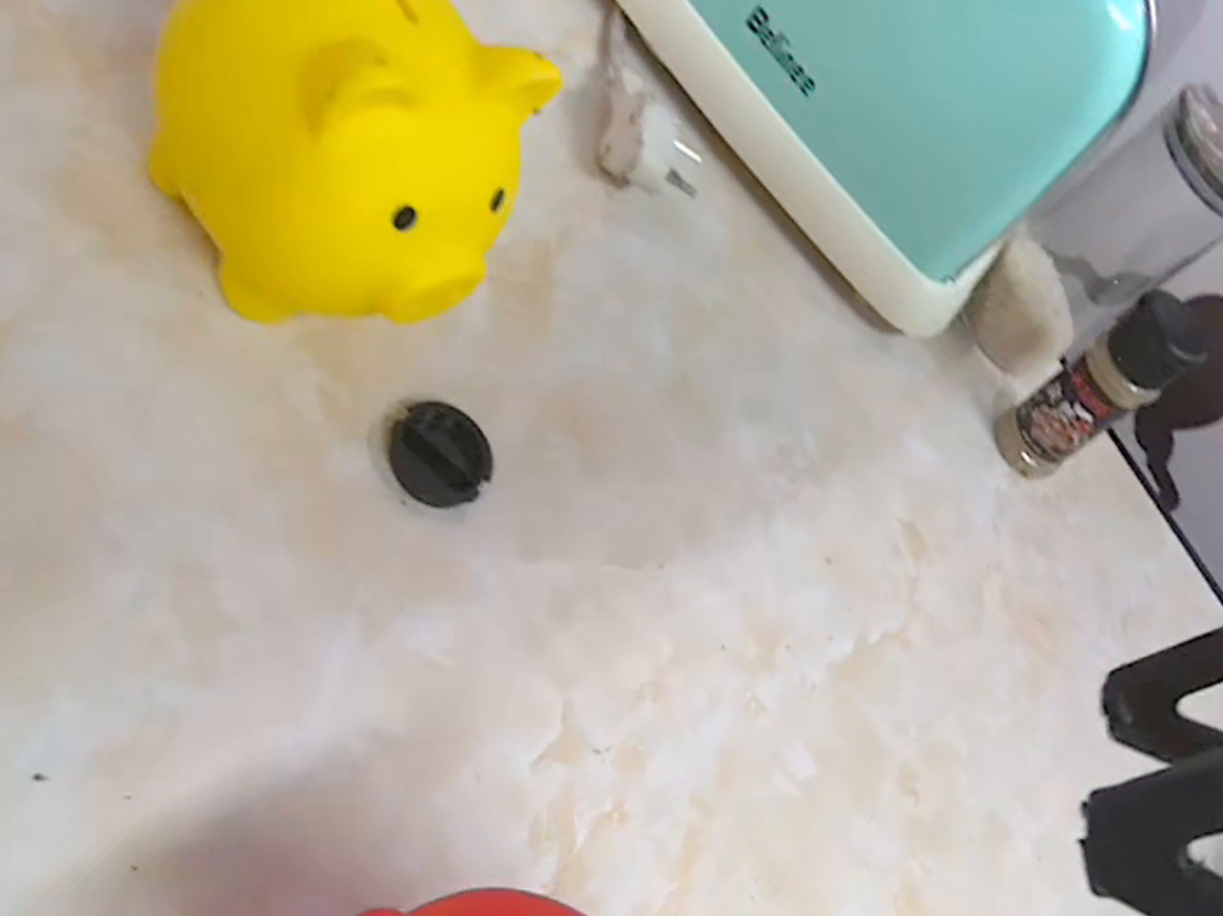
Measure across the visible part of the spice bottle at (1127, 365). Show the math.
True size ≈ 11.0 cm
Opposite edges: (1011, 463), (1193, 311)
Size in pixels = √((1193 - 1011)² + (463 - 311)²) = 237 px
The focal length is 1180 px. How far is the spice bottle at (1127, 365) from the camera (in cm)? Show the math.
Depth = focal length · true size / size in pixels = 1180 · 11.0 / 237 = 54.8 cm
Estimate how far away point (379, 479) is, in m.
0.39
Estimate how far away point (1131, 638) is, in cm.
60.5
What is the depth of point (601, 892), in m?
0.38
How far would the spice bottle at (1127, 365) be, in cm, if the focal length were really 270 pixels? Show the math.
Depth = focal length · true size / size in pixels = 270 · 11.0 / 237 = 12.5 cm
